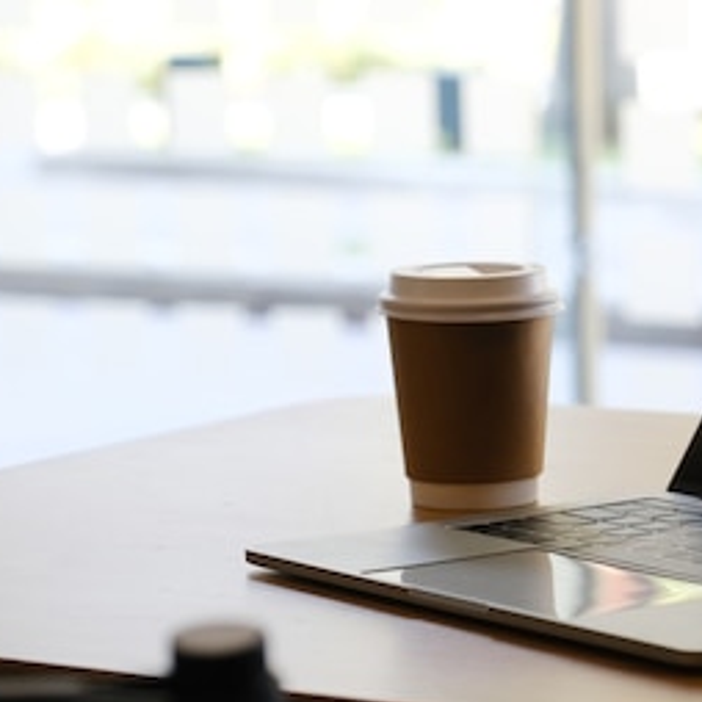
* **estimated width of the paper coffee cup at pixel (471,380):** 7 centimetres.
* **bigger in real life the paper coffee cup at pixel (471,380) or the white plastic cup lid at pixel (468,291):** The paper coffee cup.
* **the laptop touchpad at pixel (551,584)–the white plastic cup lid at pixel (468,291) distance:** 25 centimetres.
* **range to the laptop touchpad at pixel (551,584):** 174 centimetres.
